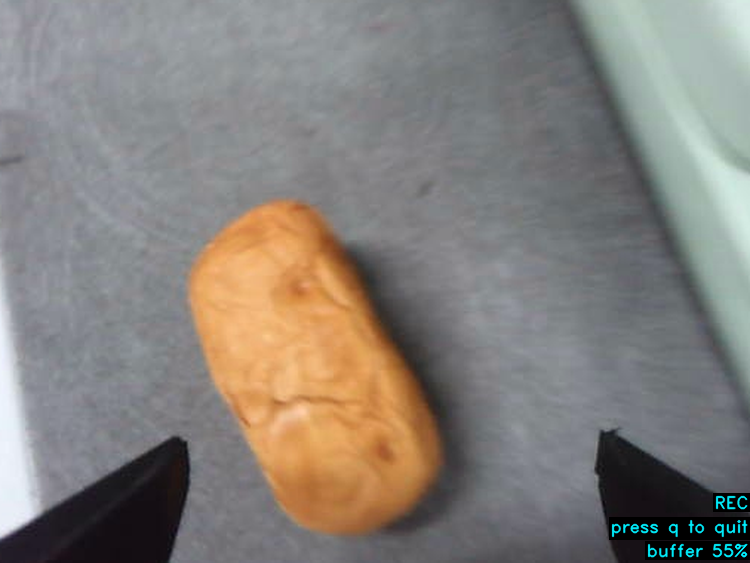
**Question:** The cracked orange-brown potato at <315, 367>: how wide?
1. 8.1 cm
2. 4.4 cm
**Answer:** 2

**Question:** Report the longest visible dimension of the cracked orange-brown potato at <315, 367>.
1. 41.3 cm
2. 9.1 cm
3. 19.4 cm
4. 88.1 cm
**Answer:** 2

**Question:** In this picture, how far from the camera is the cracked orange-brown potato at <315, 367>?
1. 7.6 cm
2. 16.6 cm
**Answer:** 2

